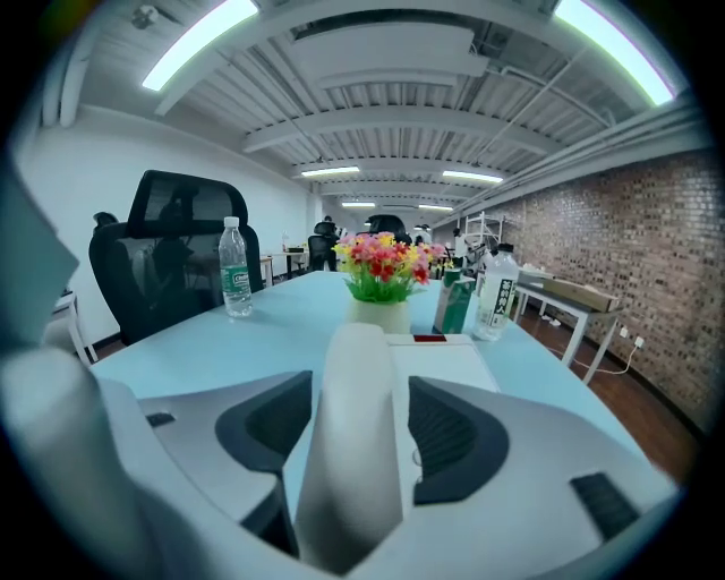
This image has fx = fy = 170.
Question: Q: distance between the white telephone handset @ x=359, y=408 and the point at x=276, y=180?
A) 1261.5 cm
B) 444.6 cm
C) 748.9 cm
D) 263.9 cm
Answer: B

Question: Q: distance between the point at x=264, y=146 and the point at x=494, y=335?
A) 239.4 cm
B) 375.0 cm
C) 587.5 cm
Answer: B

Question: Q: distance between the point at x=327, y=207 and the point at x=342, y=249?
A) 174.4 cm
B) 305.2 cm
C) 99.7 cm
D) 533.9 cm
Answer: D

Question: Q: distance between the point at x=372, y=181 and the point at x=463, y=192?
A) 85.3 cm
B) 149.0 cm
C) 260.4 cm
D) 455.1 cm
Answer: C

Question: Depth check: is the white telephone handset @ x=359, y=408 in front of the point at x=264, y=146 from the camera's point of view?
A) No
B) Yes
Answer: B

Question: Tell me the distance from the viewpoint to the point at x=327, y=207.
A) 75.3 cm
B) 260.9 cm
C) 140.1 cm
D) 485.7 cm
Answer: D

